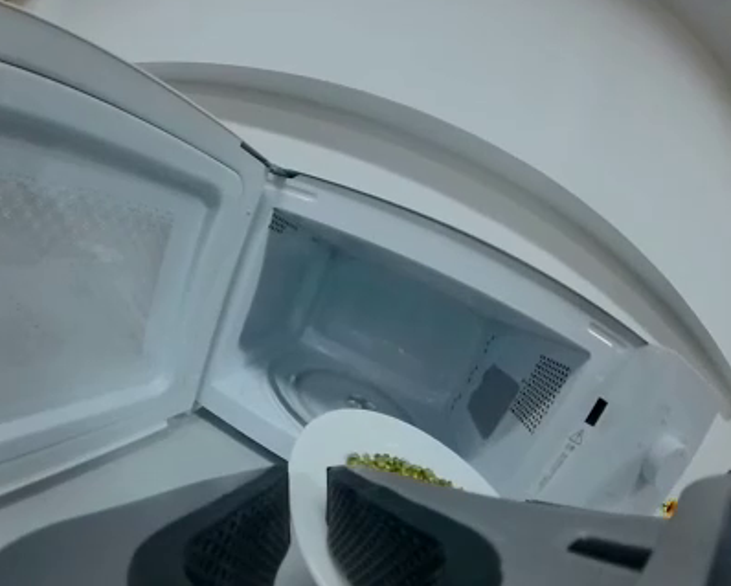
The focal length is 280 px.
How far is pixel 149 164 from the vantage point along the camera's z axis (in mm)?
117

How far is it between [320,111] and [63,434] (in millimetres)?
1131

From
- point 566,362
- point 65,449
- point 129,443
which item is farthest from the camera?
point 566,362

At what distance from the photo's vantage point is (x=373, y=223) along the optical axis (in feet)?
0.692

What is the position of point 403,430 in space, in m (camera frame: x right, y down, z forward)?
(0.026, 0.084, 0.161)

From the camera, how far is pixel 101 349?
4.88 inches

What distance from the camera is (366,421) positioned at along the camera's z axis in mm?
153

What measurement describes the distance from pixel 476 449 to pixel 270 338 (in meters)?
0.299

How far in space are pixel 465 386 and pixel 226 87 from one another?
130.9 centimetres

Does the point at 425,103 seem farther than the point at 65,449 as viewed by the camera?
Yes

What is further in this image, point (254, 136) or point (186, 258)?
point (254, 136)

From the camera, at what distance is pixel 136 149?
105 mm

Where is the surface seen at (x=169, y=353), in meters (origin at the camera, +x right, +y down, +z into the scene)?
(-0.151, 0.044, 0.178)

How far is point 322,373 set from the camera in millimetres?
385

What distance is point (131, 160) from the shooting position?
106mm

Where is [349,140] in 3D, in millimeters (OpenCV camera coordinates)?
(-40, -540, 946)

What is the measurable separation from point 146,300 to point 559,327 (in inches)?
11.54

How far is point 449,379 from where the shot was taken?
0.462 m

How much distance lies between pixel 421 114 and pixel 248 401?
923 millimetres

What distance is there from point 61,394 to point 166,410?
3.87 inches

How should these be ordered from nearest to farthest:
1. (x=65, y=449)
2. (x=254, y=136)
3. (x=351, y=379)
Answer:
(x=65, y=449)
(x=351, y=379)
(x=254, y=136)

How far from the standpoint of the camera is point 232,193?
0.180 metres

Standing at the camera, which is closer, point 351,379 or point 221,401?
point 221,401
